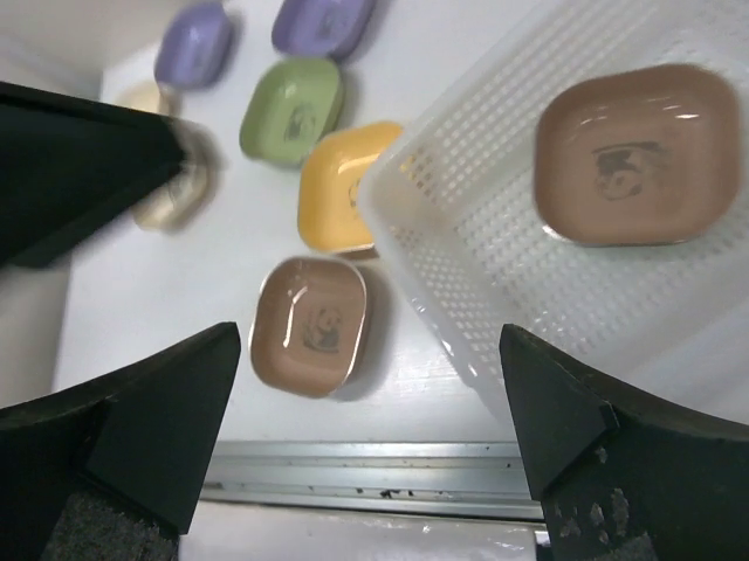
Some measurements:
**Question:** If the left and right halves of the photo were swapped, would the brown plate at (638,149) end up in the left half?
**Answer:** yes

**Question:** Is the brown plate at (638,149) farther from the left or right edge of the photo?
**Answer:** left

